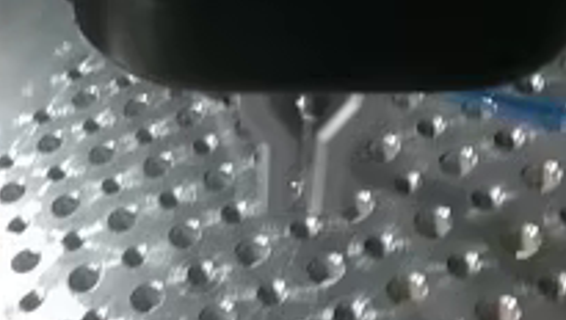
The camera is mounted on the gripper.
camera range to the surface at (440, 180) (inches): 8
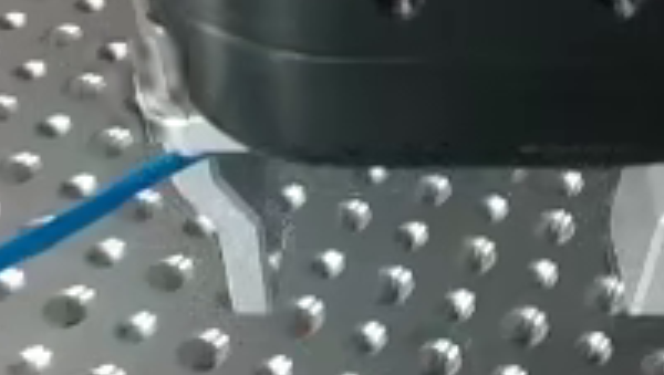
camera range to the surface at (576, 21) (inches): 3
